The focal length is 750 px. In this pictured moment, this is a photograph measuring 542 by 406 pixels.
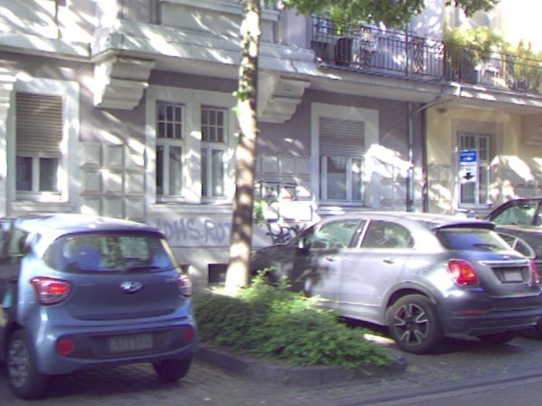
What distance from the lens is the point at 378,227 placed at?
973cm

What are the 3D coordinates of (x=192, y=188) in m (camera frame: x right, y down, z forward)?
(-1.55, -0.28, 14.58)

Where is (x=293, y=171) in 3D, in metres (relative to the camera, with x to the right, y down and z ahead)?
(0.43, -0.65, 16.36)

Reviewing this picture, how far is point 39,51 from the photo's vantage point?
12472mm

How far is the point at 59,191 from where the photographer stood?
1283 cm

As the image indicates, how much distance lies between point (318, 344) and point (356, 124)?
10781 millimetres

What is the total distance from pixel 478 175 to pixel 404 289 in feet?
42.0

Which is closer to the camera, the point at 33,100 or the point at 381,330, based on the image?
the point at 381,330

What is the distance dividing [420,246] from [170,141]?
690 cm

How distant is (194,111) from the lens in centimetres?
1469

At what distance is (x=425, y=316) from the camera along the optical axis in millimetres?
9037

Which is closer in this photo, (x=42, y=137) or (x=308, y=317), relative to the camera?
(x=308, y=317)

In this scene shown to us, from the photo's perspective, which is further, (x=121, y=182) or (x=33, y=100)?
(x=121, y=182)

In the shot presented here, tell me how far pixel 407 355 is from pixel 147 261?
336 cm

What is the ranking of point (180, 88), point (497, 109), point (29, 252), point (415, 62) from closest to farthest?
point (29, 252) < point (180, 88) < point (415, 62) < point (497, 109)

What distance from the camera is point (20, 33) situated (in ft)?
39.7

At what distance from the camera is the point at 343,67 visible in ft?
52.5

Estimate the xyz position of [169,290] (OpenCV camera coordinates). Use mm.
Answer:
(-913, 759, 6689)

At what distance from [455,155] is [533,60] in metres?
4.06

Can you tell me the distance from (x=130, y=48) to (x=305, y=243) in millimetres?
4861

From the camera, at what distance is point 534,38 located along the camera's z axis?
21220 millimetres

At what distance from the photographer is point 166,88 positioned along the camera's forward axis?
1424cm

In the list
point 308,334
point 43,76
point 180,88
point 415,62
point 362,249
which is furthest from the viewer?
point 415,62
